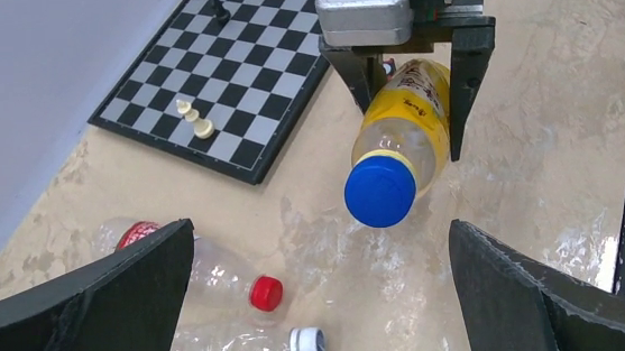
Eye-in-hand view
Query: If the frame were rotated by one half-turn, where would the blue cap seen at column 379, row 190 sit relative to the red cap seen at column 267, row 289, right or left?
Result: left
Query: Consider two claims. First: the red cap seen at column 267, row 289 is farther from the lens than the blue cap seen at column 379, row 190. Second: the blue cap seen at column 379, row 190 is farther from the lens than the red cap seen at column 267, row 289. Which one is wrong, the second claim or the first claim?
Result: the second claim
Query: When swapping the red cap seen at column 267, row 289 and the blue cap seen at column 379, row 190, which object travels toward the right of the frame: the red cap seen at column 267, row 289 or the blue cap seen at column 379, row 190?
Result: the red cap
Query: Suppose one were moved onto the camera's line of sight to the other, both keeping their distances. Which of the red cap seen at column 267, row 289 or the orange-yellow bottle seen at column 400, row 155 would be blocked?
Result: the red cap
